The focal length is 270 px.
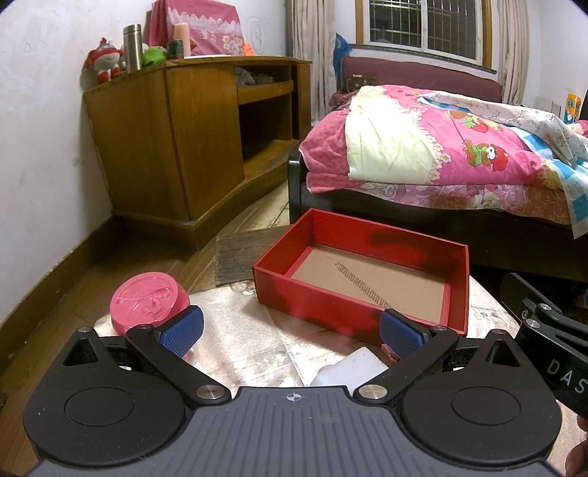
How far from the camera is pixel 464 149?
17.41 inches

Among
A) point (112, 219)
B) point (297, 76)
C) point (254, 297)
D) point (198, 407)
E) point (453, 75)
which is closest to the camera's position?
point (198, 407)

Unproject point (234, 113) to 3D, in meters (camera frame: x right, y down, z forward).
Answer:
(-0.215, -0.487, 0.890)

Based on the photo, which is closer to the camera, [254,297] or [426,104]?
[254,297]

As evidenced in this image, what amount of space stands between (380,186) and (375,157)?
69mm

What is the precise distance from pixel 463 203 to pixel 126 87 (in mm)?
940

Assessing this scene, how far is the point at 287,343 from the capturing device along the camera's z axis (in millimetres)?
337

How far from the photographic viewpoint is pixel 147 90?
0.588 metres

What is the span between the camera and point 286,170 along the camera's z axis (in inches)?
50.07

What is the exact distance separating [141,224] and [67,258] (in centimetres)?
33.1

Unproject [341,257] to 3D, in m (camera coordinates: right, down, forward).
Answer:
(0.081, 0.017, 0.472)

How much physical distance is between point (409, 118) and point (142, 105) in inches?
28.02

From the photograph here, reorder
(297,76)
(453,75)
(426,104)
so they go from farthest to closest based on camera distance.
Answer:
(453,75) > (297,76) > (426,104)

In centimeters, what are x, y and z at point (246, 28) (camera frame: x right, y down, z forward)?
(-36.5, -167.9, 157.1)

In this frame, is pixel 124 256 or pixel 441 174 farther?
pixel 124 256

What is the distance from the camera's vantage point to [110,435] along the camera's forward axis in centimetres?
3.7

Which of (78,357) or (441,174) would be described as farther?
(441,174)

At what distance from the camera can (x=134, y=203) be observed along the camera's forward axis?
874 millimetres

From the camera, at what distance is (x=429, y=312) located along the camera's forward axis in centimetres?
35.9

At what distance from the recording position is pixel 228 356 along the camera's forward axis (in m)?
0.320

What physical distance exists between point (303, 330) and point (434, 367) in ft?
0.965

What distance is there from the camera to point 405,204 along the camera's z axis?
537 millimetres

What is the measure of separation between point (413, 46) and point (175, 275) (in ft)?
10.269
